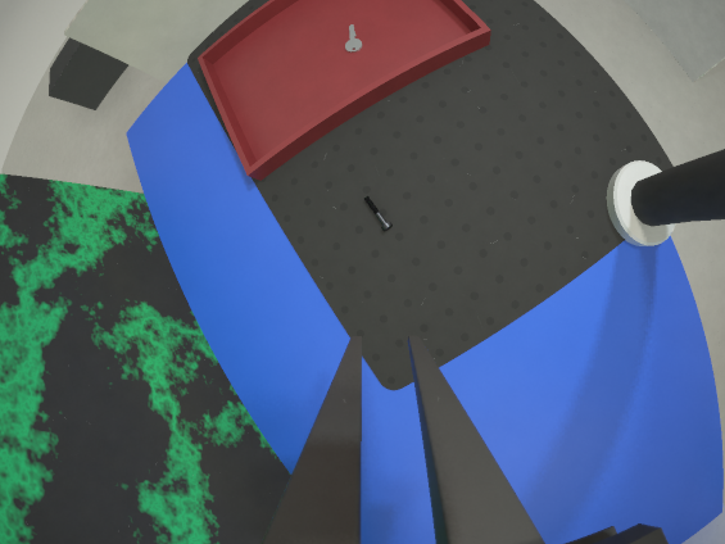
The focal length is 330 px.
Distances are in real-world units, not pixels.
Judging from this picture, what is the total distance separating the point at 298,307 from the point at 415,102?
0.27m

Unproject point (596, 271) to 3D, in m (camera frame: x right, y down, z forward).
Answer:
(0.242, -0.003, 0.284)

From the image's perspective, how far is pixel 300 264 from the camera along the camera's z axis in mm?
369

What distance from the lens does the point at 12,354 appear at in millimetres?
241

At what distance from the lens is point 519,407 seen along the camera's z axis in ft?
1.01

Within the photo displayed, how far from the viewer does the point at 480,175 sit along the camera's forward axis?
31.1 cm

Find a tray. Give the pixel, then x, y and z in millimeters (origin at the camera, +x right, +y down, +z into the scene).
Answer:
(316, 66), at (-57, -253, 349)

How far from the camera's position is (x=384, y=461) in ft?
1.16

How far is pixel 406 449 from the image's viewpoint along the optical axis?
1.130 ft

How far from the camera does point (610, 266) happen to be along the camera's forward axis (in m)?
0.28

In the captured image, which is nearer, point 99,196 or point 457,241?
point 457,241

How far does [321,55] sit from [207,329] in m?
0.39

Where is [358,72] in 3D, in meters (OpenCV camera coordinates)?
(-0.005, -0.232, 0.336)

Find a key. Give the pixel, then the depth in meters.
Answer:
[353, 41], 0.333 meters

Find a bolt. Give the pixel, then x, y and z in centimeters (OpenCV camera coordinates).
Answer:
[379, 214], at (1.7, -5.8, 33.2)

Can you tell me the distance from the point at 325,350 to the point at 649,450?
1.445ft

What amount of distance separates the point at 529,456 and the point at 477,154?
34.0cm

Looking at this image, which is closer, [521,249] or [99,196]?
[521,249]

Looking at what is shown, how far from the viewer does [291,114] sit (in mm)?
360
